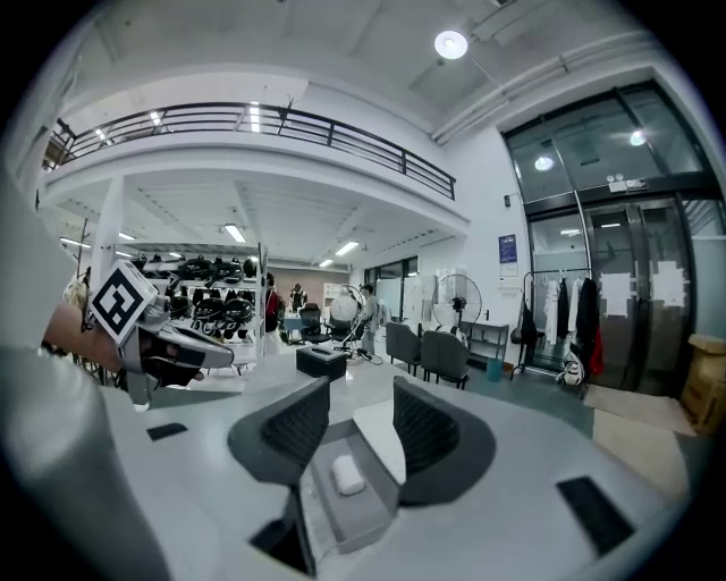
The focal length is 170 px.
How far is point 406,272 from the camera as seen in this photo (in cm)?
481.5

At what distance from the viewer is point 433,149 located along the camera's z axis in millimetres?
2880

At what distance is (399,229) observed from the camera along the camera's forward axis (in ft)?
11.596

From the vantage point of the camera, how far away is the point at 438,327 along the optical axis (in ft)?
4.909

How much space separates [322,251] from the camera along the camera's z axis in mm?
4753

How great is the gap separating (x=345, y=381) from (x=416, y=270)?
4246 millimetres

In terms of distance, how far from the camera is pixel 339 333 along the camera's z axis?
3.834 metres

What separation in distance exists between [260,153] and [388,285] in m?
4.689

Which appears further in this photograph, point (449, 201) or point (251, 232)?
point (251, 232)

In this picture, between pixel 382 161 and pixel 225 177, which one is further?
pixel 382 161

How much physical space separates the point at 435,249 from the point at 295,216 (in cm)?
296.5

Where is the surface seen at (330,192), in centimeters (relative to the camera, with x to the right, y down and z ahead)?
(-36.8, -122.5, 184.4)

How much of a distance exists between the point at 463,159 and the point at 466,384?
416.6 centimetres

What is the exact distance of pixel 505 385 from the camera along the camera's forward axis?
1.668 metres

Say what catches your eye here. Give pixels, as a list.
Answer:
- box (373,523)

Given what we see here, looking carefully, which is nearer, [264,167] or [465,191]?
[264,167]

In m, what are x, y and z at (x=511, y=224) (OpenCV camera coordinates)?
(2.379, -1.129, 2.094)

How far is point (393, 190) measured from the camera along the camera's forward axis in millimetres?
2063
